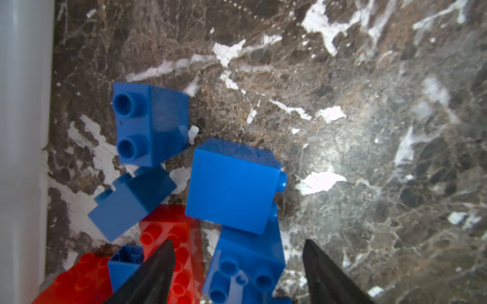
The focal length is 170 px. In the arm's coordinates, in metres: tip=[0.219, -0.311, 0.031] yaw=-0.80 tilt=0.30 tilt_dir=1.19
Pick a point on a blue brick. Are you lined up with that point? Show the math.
Blue brick: pixel (125, 205)
Where the gripper would land: (238, 247)
Offset right in the image ≈ -0.056 m
Offset up in the image ≈ 0.026 m
Image right, in the arm's axes = (cos(yaw), sin(yaw)) = (cos(-0.80), sin(-0.80)) = (0.697, -0.717)
Image up, in the arm's axes = (-sin(yaw), cos(yaw)) = (0.717, 0.697)
Move = offset right · image right + offset up · image up = -0.056 · (0.697, -0.717) + 0.026 · (0.717, 0.697) = (-0.020, 0.058) m
New position = tip + move = (0.219, -0.311) + (-0.020, 0.058) = (0.199, -0.253) m
Distance to move = √((-0.020)² + 0.058²) = 0.061 m
Lined up (within 0.02 m)? 0.061 ≥ 0.02, so no
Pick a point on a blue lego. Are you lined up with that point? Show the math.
Blue lego: pixel (237, 176)
Where the gripper would land: (238, 247)
Offset right in the image ≈ 0.001 m
Offset up in the image ≈ 0.043 m
Image right, in the arm's axes = (cos(yaw), sin(yaw)) = (cos(-0.80), sin(-0.80)) = (0.697, -0.717)
Image up, in the arm's axes = (-sin(yaw), cos(yaw)) = (0.717, 0.697)
Move = offset right · image right + offset up · image up = 0.001 · (0.697, -0.717) + 0.043 · (0.717, 0.697) = (0.032, 0.029) m
New position = tip + move = (0.219, -0.311) + (0.032, 0.029) = (0.251, -0.282) m
Distance to move = √(0.032² + 0.029²) = 0.043 m
Lined up (within 0.02 m)? 0.043 ≥ 0.02, so no
